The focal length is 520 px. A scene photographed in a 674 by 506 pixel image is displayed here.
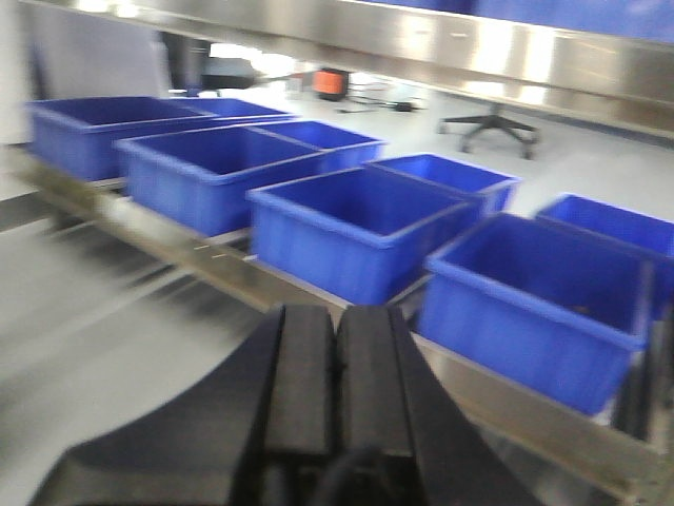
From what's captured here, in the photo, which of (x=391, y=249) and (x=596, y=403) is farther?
(x=391, y=249)

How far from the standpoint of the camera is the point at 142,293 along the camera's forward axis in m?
1.74

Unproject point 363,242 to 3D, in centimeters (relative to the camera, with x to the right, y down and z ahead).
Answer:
(7.4, 3.0, 102.6)

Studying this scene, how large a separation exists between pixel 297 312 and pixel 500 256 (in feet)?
3.91

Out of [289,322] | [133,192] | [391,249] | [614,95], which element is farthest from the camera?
[133,192]

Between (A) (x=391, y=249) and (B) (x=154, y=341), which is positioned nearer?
(A) (x=391, y=249)

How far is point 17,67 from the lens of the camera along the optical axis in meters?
1.86

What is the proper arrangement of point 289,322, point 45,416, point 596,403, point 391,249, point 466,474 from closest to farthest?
point 466,474 < point 289,322 < point 596,403 < point 391,249 < point 45,416

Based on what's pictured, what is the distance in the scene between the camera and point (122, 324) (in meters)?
1.58

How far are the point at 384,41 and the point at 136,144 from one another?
893 mm

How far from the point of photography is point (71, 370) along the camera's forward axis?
1386mm

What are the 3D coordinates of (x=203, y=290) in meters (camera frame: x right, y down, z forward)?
(-0.422, 0.216, 1.789)

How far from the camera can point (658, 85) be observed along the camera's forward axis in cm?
59.1

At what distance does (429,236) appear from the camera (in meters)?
1.15

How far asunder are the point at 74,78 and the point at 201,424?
2.19 meters

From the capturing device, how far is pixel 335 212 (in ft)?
4.83

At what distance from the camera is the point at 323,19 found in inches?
31.29

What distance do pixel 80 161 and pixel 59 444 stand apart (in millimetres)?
825

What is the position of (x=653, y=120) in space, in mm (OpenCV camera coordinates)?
(396, -130, 638)

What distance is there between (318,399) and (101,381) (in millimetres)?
1442

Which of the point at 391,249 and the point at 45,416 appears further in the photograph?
the point at 45,416

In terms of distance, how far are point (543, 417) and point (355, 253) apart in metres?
0.45

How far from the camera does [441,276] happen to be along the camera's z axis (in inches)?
36.70
